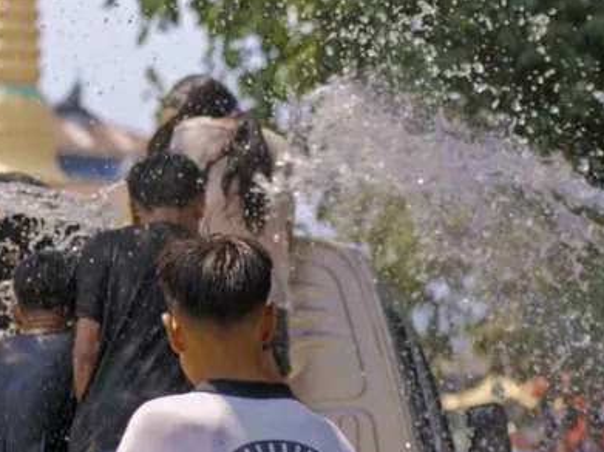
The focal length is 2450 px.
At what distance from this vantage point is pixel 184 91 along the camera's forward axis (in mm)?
7331

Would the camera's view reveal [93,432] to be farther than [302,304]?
No

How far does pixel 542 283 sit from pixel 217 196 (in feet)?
17.2

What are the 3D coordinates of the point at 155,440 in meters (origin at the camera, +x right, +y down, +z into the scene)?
(-0.26, 0.38, 4.33)

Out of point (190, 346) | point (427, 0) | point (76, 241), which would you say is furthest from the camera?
point (427, 0)

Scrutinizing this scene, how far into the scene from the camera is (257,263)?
180 inches

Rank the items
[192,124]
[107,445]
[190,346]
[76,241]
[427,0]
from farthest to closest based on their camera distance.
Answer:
[427,0] > [76,241] > [192,124] > [107,445] > [190,346]

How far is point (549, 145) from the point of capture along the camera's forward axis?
13.4 m

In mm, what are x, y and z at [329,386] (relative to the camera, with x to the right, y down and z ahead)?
(80, 462, 7048)

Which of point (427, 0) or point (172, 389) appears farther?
point (427, 0)

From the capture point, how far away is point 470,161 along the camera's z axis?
10.2m

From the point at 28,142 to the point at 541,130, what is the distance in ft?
12.5

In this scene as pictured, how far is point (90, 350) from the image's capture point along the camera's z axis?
6.05 m

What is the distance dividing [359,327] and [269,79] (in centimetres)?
408

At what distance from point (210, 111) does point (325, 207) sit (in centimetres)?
368

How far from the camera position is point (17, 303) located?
6.59m

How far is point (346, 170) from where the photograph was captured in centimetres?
898

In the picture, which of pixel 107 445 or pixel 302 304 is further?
pixel 302 304

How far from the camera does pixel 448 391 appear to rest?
15.6 metres

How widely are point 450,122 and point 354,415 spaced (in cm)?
443

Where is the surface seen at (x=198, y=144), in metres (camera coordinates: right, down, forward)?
(-0.29, -0.23, 6.93)

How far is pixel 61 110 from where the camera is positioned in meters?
66.7

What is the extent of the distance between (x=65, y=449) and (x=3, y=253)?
2.19 meters
